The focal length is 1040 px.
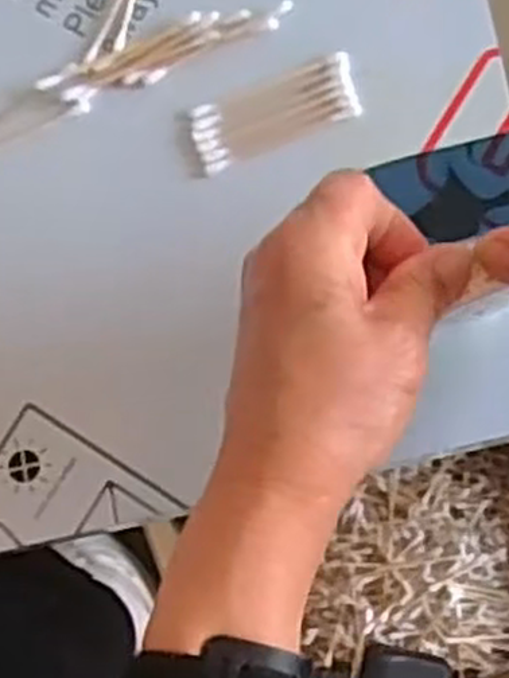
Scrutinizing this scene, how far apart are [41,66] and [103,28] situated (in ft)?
0.104

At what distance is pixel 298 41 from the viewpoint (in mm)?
456

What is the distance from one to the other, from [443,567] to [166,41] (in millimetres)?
484

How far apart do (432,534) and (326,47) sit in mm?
457

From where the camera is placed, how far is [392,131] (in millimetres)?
442

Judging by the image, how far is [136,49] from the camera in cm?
47.2

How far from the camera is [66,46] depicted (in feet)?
1.570

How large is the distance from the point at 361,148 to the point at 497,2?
8.6 centimetres

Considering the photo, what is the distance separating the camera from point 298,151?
449 millimetres

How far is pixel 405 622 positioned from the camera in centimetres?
78.8

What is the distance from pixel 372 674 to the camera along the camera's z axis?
11.97 inches

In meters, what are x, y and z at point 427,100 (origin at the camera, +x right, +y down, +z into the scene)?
(0.074, -0.100, 0.442)

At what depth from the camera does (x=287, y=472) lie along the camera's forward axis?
0.302m

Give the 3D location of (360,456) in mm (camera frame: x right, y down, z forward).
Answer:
(32, 36, 311)

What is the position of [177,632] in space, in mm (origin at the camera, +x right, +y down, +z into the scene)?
(-21, 83, 290)

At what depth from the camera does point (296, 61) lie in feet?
1.493
